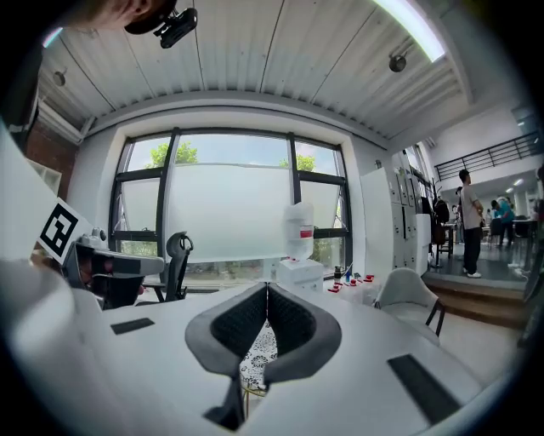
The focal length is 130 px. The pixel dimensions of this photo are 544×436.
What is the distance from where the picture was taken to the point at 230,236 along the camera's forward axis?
1.497 meters

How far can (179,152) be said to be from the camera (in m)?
1.404

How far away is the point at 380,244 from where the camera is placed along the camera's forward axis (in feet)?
4.197

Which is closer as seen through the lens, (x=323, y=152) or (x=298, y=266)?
(x=298, y=266)

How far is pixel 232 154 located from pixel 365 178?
1843mm

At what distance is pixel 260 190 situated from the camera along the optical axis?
1610mm

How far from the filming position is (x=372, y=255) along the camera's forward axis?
138.0cm

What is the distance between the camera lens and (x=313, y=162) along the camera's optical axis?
6.127ft

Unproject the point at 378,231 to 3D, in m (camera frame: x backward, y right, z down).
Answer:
(-1.315, 1.364, 0.138)

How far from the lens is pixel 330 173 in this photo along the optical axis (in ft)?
6.325

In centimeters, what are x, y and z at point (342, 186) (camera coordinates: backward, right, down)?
(-185.6, 117.8, -53.1)

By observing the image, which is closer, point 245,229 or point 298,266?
point 298,266

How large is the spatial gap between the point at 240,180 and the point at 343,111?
1.913 m

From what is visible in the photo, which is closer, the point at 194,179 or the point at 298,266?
the point at 298,266

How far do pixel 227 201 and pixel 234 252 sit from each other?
2.049 feet

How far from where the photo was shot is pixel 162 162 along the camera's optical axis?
4.350 ft

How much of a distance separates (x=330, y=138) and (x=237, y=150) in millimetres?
1491
